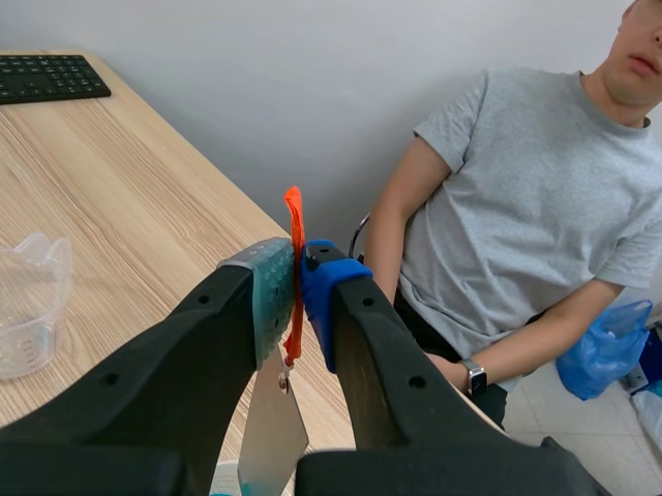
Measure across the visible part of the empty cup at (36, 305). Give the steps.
True size ≈ 12.8 cm
Opposite edges: (36, 233), (36, 370)
Apparent size = 370 − 233 = 137 px
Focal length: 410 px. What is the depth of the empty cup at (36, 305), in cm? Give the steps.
Distance from the camera = focal length × true size ÷ apparent size = 410 × 12.8 ÷ 137 = 38.3 cm
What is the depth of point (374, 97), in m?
0.899
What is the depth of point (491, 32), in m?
0.820
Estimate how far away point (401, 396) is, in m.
0.063
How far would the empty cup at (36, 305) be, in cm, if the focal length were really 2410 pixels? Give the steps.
Distance from the camera = focal length × true size ÷ apparent size = 2410 × 12.8 ÷ 137 = 225.2 cm
